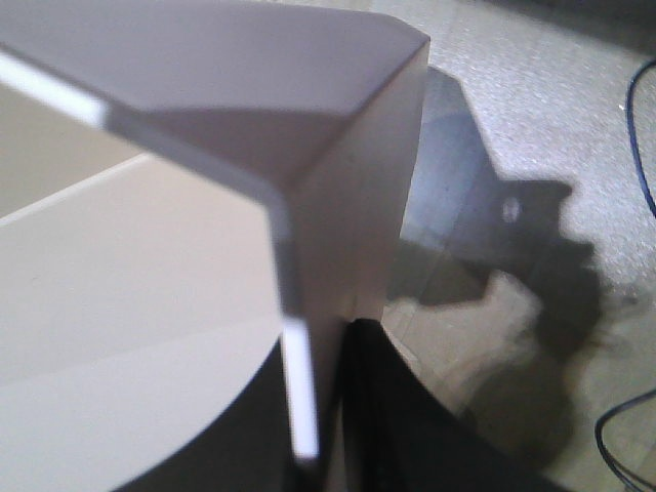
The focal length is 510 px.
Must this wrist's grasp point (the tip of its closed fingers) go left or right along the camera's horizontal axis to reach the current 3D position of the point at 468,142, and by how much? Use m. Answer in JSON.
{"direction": "right", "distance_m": 0.186}

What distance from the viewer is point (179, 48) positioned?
0.386 feet

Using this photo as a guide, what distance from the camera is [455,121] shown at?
0.689 metres

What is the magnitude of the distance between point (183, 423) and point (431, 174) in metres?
0.539

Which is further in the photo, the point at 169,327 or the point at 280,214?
the point at 169,327

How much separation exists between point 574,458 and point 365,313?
1.874ft

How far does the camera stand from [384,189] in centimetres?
17.7

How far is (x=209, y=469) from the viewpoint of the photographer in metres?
0.061

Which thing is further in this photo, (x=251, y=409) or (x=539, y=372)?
(x=539, y=372)

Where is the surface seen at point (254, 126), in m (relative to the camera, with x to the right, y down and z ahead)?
(-0.014, -0.019, 0.093)

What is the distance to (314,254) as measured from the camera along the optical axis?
0.090 m

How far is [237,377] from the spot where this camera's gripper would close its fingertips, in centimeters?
15.4

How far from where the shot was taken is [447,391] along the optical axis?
76.9 cm

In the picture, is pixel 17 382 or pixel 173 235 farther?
pixel 173 235

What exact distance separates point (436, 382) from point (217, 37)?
0.718m

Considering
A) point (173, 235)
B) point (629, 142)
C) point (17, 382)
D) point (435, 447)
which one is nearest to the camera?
point (435, 447)

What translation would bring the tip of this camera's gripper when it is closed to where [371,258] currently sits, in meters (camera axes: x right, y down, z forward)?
(0.014, -0.021, 0.048)

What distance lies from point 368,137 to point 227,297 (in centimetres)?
19.6

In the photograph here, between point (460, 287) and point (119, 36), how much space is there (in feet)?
2.207

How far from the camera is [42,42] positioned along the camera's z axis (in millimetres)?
86

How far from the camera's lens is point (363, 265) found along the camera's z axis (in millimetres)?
150

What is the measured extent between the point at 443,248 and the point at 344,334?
2.074 ft

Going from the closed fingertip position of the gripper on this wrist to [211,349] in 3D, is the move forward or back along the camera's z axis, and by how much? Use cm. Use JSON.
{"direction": "forward", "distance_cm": 15.2}

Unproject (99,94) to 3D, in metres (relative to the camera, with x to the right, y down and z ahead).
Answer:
(-0.035, -0.021, 0.077)

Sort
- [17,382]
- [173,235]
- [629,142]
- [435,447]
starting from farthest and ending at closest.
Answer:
[629,142] → [173,235] → [17,382] → [435,447]

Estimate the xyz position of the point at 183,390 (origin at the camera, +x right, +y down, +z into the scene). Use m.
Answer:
(-0.074, 0.081, 0.258)

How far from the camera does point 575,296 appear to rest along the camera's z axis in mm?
666
